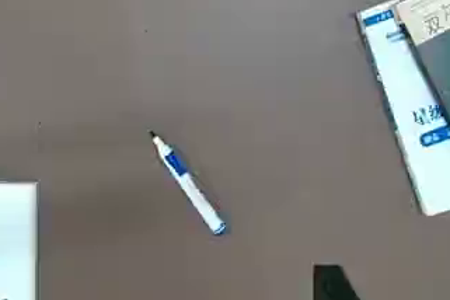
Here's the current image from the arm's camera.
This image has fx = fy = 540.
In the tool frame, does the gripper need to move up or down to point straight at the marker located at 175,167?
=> down
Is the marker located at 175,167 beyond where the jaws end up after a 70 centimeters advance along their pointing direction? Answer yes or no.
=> no
